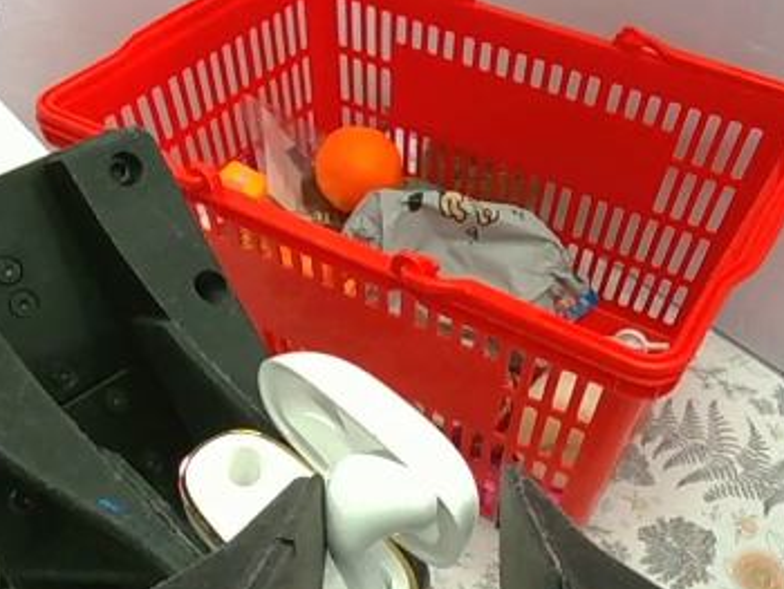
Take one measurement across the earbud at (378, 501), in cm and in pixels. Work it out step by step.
Actual size: about 2.0 cm
Opposite edges: (336, 565), (402, 466)
Size in the image = sqrt((402 - 336)^2 + (565 - 466)^2) = 119 px
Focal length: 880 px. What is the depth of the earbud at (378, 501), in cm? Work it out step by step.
Depth = focal length * actual size / size in the image = 880 * 2.0 / 119 = 14.8 cm
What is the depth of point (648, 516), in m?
0.656
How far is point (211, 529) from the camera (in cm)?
16.1
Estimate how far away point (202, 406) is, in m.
0.198
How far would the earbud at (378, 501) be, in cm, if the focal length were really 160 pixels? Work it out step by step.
Depth = focal length * actual size / size in the image = 160 * 2.0 / 119 = 2.7 cm
